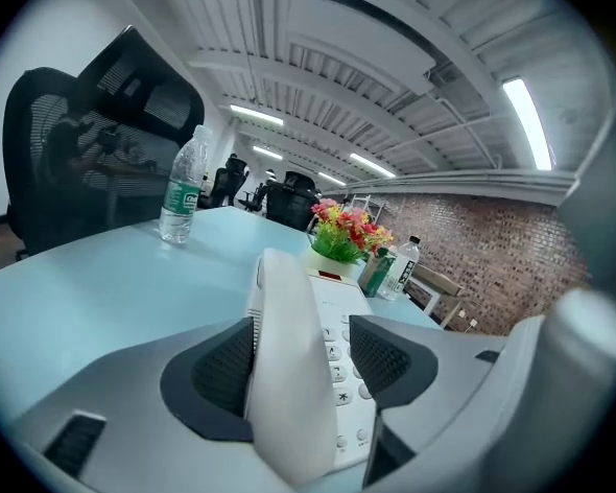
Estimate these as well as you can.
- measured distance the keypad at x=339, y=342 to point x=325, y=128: 4.445 m
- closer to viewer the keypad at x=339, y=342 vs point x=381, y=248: The keypad at x=339, y=342
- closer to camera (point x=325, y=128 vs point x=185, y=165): Point x=185, y=165
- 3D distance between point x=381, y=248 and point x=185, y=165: 0.441 m
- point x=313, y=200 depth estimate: 1.163 m
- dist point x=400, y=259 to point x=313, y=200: 0.892 m
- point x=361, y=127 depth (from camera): 2.751 m
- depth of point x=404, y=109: 1.701 m
